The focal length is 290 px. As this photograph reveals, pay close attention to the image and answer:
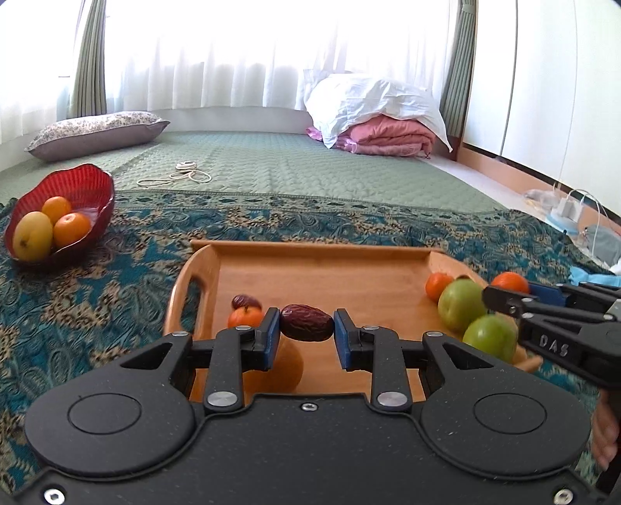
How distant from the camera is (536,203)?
0.928 m

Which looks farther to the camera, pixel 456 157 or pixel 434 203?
pixel 456 157

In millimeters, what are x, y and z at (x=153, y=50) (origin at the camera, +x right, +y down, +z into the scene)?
(-872, -1090, 1183)

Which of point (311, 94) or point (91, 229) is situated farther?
point (311, 94)

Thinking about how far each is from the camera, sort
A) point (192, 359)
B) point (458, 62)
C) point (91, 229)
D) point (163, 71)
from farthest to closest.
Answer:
point (458, 62) → point (163, 71) → point (91, 229) → point (192, 359)

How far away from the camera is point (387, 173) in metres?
1.001

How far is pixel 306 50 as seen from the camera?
1362 mm

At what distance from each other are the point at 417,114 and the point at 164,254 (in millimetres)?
1360

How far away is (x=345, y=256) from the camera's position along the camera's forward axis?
0.405m

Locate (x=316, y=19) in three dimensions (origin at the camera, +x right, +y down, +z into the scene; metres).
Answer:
(0.041, -1.260, 1.264)

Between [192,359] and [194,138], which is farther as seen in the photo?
[194,138]

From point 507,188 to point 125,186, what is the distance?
1557mm

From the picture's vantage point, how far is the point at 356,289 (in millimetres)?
345

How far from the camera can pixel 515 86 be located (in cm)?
102.3

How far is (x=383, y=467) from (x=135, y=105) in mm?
1845

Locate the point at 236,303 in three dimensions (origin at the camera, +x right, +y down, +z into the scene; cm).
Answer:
(-7.0, 5.8, 27.1)

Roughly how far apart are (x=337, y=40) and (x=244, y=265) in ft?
5.142

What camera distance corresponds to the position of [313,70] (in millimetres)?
1405

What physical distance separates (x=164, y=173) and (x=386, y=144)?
39.32 inches

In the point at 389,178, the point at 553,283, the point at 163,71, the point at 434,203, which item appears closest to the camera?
the point at 553,283

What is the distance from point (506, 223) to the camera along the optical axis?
2.255 ft

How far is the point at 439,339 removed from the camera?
91mm

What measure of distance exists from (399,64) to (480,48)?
548mm
